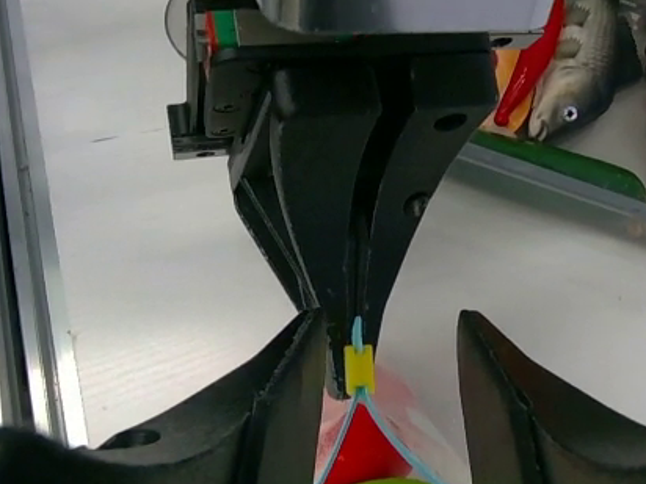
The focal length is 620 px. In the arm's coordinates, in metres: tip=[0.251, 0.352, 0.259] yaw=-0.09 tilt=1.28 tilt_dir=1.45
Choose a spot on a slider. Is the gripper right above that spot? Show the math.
Slider: pixel (358, 368)
Going straight down, the gripper lands at: (378, 362)
Offset right in the image ≈ -0.007 m
Offset up in the image ≈ -0.003 m
Image right, in the arm's axes = (cos(yaw), sin(yaw)) = (cos(-0.09), sin(-0.09)) = (0.996, -0.090)
Image up, in the arm's axes = (-sin(yaw), cos(yaw)) = (0.090, 0.996)
Move = offset right · image right + offset up · image up = -0.007 · (0.996, -0.090) + (-0.003) · (0.090, 0.996) = (-0.007, -0.002) m
Goal = tip + move = (0.251, 0.352) + (-0.007, -0.002) = (0.244, 0.350) m
Distance to move = √((-0.007)² + (-0.002)²) = 0.007 m
Lined up (within 0.02 m)? 0.007 < 0.02, so yes
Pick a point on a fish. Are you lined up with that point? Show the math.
Fish: pixel (579, 83)
Going straight down, the gripper lands at: (378, 362)
Offset right in the image ≈ 0.149 m
Offset up in the image ≈ 0.230 m
Image right, in the arm's axes = (cos(yaw), sin(yaw)) = (cos(-0.09), sin(-0.09)) = (0.996, -0.090)
Image up, in the arm's axes = (-sin(yaw), cos(yaw)) = (0.090, 0.996)
Move = offset right · image right + offset up · image up = 0.149 · (0.996, -0.090) + 0.230 · (0.090, 0.996) = (0.169, 0.216) m
Goal = tip + move = (0.251, 0.352) + (0.169, 0.216) = (0.420, 0.568) m
Distance to move = √(0.169² + 0.216²) = 0.274 m
Lined up (within 0.02 m)? 0.274 ≥ 0.02, so no
